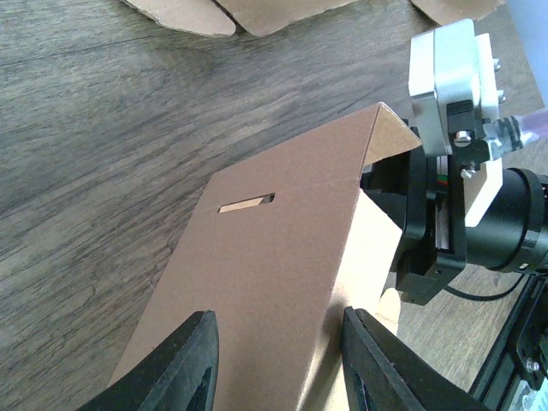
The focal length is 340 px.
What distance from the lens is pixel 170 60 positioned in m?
0.213

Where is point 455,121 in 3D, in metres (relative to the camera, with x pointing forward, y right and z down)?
(0.124, 0.066, -0.033)

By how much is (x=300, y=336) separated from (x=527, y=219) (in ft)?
0.464

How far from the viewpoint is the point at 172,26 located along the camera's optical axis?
0.197 metres

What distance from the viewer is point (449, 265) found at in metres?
0.151

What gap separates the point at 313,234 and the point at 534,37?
647 millimetres

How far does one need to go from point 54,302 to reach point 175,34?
174 millimetres

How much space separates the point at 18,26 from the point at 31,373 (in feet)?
0.571

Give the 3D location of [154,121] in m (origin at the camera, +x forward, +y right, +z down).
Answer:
(0.202, -0.074, -0.053)

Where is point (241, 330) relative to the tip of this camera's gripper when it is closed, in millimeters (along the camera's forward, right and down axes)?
(20, -13, 7)

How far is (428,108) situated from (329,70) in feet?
0.588

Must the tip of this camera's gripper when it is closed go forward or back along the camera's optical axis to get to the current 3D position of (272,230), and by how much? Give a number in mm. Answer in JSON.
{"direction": "forward", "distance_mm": 35}

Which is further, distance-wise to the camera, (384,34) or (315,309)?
(384,34)

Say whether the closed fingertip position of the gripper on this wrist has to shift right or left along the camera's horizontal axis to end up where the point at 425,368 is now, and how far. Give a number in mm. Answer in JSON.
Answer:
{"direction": "right", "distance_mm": 26}

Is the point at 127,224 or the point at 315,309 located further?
the point at 127,224

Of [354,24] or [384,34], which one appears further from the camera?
[384,34]

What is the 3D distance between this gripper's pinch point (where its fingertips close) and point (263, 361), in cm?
1.3

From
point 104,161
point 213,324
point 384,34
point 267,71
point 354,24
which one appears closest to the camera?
point 213,324

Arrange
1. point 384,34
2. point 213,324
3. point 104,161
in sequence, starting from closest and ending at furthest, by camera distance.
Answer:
point 213,324, point 104,161, point 384,34

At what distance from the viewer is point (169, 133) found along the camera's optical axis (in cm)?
20.6

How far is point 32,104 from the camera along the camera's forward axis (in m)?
0.171

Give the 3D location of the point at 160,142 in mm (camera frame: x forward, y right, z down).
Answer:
(202, -71, -40)

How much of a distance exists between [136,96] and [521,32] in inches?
24.79

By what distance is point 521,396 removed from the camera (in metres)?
0.372

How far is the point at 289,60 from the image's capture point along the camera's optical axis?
26.4 centimetres

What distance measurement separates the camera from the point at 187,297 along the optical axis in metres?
0.155

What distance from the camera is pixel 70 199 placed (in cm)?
17.4
